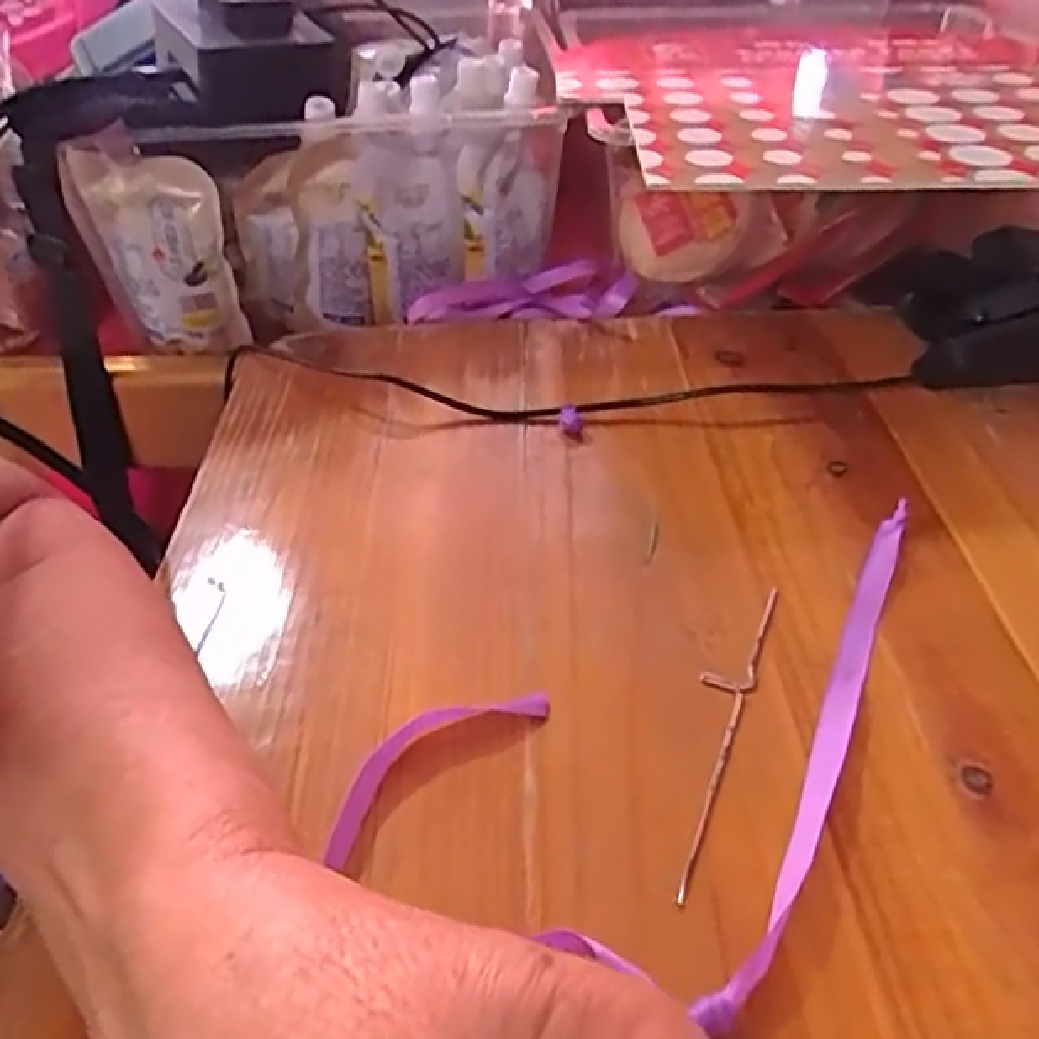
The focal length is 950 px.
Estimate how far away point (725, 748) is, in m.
0.290
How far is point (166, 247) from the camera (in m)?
0.530
